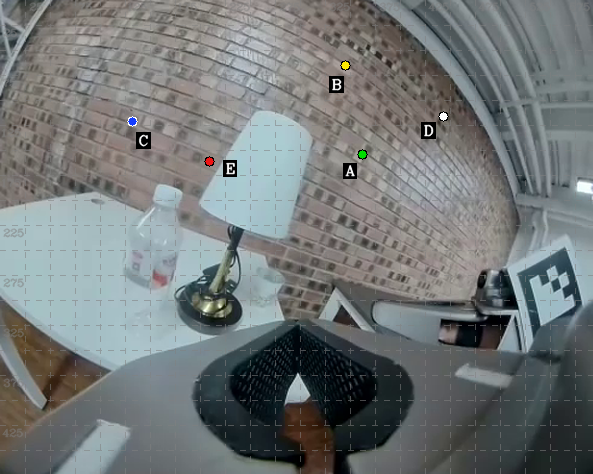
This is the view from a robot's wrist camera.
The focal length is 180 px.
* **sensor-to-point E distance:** 24.7 inches
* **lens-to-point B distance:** 25.1 inches
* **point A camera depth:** 31.1 inches
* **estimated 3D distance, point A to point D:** 30.4 inches
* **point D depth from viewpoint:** 34.2 inches
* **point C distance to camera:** 19.1 inches
